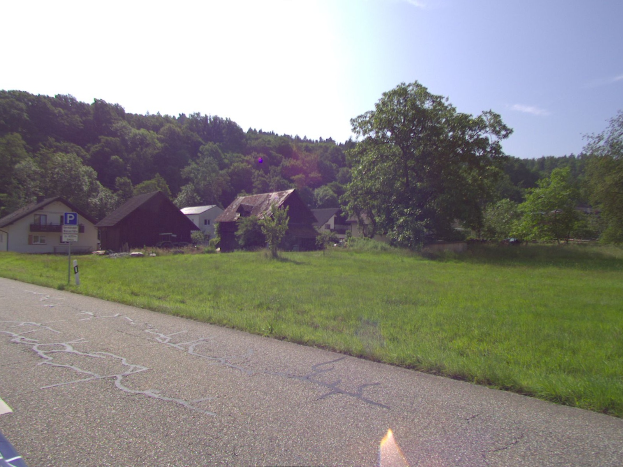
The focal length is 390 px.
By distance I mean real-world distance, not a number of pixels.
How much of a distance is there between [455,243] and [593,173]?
51.6ft

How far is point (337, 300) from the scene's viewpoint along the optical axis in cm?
1151

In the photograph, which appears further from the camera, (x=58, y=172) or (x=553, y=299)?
(x=58, y=172)

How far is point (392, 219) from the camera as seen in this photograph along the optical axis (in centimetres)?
3820

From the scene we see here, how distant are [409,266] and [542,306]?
15660mm

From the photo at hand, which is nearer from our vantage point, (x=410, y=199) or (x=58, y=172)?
(x=410, y=199)

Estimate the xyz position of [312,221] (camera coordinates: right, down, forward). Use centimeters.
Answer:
(14, -148, 4755)

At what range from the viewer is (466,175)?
138 feet

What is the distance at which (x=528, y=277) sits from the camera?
59.5 feet

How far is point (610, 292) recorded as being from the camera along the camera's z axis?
44.9ft

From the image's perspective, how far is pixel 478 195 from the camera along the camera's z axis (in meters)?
35.5

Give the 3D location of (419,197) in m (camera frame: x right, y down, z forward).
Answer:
(9.92, -3.27, 36.45)

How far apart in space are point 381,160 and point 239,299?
29796mm

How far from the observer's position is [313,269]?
24.4m

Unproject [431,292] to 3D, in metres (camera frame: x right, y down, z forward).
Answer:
(3.92, 1.88, 13.00)

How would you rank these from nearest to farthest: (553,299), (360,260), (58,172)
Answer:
1. (553,299)
2. (360,260)
3. (58,172)

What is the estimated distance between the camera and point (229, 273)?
21577 millimetres

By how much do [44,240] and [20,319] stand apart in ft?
172

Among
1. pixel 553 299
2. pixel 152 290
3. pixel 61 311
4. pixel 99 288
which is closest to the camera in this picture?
pixel 61 311

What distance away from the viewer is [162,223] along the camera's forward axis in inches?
1827

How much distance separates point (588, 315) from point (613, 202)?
35.2m

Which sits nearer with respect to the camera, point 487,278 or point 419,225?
point 487,278

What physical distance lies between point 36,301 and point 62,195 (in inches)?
2996
